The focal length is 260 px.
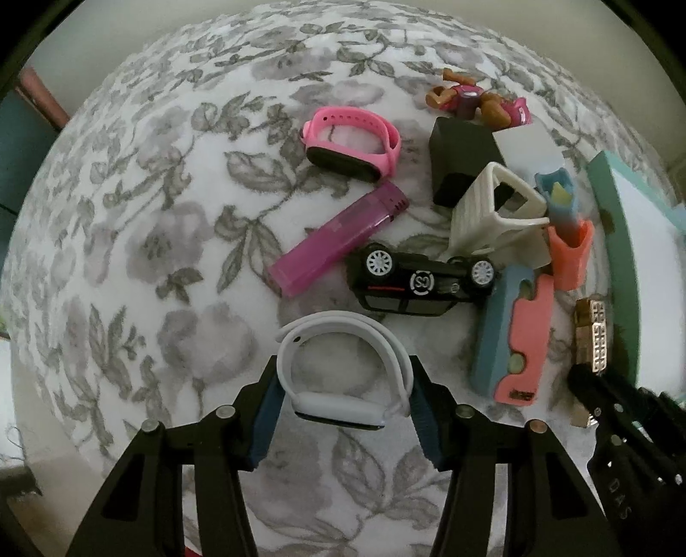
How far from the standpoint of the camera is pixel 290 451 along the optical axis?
0.377 feet

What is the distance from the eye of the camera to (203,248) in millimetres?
136

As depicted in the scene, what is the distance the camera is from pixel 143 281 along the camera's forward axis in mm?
135

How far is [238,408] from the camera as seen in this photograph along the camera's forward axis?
79mm

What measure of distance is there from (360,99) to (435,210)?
10.5 centimetres

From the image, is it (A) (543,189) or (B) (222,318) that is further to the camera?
(B) (222,318)

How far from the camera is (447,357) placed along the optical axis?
12.1 cm

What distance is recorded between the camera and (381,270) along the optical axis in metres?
0.100

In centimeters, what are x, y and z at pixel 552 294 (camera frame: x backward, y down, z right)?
(-10.5, 0.0, 10.9)

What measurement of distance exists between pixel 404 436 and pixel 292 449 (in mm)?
56

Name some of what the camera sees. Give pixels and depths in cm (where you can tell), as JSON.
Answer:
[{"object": "black toy car", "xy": [422, 280], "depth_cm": 10.0}, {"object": "black box", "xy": [460, 158], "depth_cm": 11.1}, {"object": "pink watch band", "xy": [351, 143]}, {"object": "purple lighter", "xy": [338, 237], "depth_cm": 12.6}, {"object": "white basket", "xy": [499, 214]}, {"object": "white watch band", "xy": [343, 373]}]

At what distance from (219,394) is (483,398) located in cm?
13.9

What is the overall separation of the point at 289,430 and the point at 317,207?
11.7 cm

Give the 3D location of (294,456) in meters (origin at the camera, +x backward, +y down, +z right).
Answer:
(-0.114, 0.082, -0.024)

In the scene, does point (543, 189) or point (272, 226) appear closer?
point (543, 189)

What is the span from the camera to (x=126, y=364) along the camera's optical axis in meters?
0.126

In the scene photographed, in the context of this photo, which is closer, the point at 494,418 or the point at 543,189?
the point at 543,189

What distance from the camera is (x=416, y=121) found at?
0.489 feet
